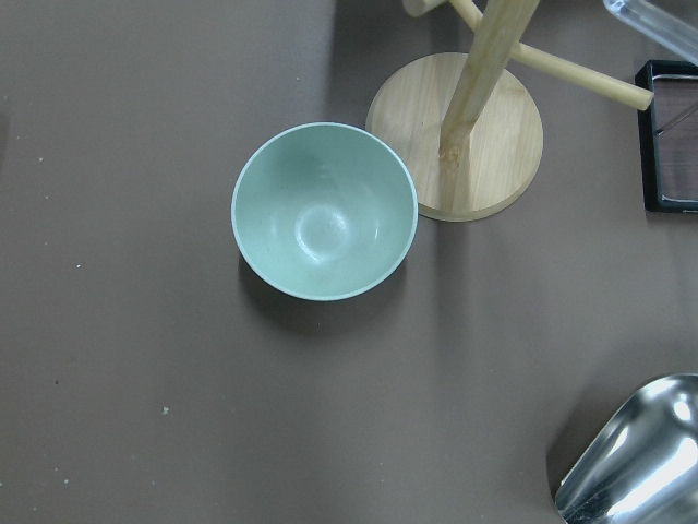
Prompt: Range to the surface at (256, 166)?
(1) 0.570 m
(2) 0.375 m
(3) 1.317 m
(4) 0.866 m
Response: (2)

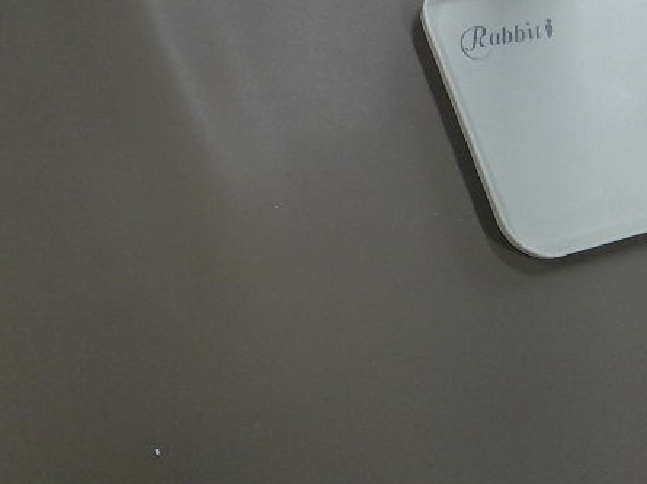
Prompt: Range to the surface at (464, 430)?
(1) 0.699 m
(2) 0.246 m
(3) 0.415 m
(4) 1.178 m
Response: (3)

